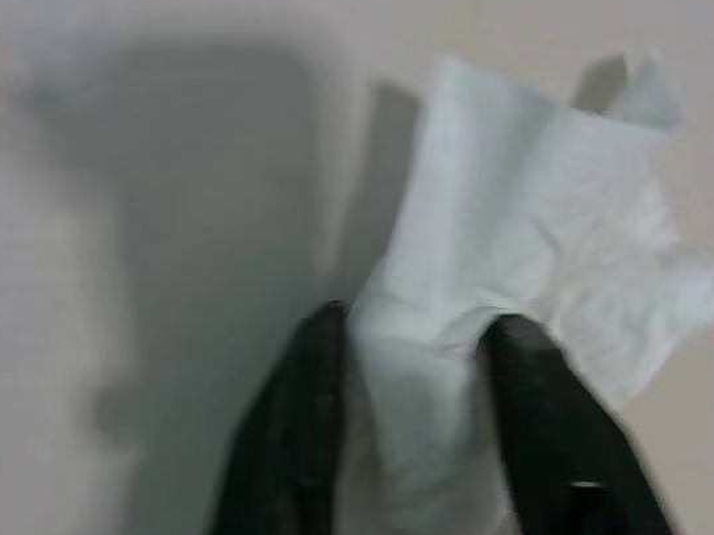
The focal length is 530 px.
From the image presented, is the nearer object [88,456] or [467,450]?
[467,450]

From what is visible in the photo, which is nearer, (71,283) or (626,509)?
(626,509)

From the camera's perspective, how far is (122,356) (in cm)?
11.3

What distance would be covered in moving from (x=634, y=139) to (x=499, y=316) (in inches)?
1.59

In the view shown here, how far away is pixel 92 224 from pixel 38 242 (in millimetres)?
12

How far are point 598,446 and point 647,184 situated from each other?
59 millimetres

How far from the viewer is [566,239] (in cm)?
9.6

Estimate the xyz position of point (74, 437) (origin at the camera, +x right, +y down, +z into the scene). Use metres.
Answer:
(-0.058, 0.035, 0.113)

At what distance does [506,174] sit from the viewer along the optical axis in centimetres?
9.0

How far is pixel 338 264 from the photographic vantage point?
0.11 m

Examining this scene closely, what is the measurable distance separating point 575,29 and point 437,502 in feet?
0.36

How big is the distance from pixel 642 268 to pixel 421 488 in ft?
0.19

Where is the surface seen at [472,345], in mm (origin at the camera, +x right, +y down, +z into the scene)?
(20, 13, 91)

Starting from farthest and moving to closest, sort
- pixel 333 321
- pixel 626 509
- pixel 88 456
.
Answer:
pixel 88 456, pixel 333 321, pixel 626 509

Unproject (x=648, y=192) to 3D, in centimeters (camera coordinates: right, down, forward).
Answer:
(5.8, -1.5, 10.4)

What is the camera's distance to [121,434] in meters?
0.11

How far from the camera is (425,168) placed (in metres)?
0.10

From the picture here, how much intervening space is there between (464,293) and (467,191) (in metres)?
0.02

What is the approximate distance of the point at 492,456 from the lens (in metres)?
0.09

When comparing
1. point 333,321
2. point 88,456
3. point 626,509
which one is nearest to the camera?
point 626,509

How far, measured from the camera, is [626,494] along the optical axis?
0.214ft

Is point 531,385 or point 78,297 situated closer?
point 531,385

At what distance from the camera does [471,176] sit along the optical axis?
92mm
